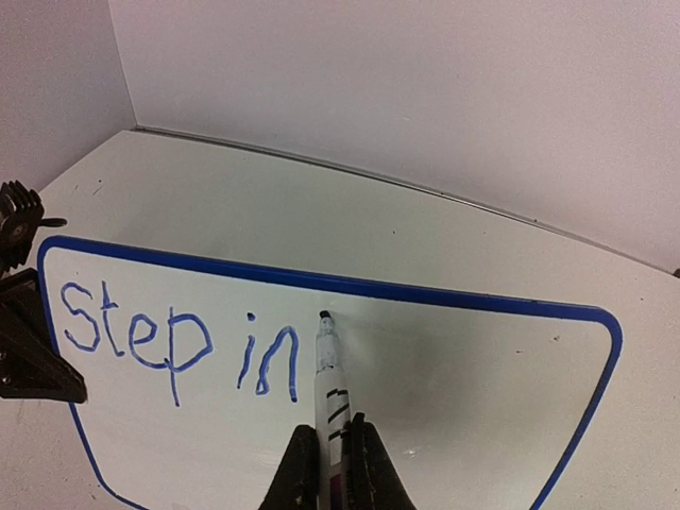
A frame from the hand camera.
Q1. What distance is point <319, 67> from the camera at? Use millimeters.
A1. 492mm

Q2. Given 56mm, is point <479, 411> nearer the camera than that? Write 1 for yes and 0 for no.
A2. 0

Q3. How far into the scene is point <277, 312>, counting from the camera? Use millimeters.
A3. 141mm

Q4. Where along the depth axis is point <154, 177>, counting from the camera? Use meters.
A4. 0.552m

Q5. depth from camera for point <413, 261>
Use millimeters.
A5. 420mm

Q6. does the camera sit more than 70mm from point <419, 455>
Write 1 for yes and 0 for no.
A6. 1

